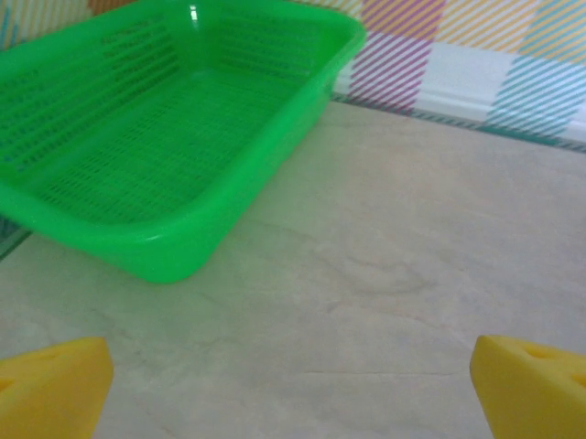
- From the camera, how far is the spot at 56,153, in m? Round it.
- 0.34 m from the camera.
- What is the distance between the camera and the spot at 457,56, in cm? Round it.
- Roughly 41 cm from the viewpoint.
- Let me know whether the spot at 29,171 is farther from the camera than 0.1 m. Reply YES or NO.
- YES
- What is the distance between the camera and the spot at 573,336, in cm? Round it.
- Roughly 25 cm from the viewpoint.
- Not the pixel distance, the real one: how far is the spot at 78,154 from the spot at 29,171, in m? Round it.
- ~0.04 m
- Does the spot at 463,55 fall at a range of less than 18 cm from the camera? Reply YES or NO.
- NO
